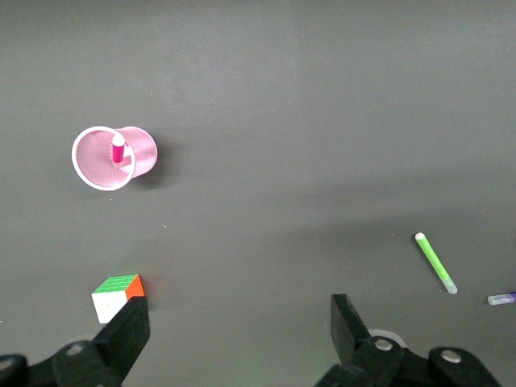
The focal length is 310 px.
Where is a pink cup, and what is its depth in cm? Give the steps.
Position in the image: (95, 167)
Opposite edges: (72, 158), (156, 158)
Size in the image = 156 - 72 = 84 px
Physical size: about 12.1 cm
Distance = focal length * physical size / size in the image = 310 * 12.1 / 84 = 44.7 cm
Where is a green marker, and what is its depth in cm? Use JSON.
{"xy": [422, 239], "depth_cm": 52.7}
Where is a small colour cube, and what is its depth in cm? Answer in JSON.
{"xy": [118, 289], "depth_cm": 53.6}
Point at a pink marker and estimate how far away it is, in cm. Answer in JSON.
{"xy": [118, 141], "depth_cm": 41.3}
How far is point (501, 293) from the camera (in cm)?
55.5
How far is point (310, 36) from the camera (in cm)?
46.7
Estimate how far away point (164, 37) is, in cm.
47.7
